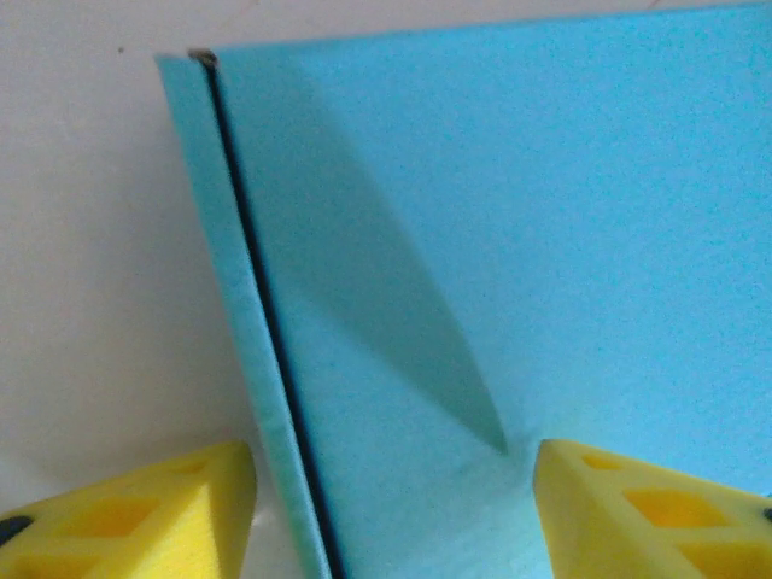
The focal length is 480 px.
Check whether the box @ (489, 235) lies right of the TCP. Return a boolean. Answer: True
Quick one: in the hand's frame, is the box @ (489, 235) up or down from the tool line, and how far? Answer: 0.038 meters up
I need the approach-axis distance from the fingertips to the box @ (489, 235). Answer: 0.028 meters
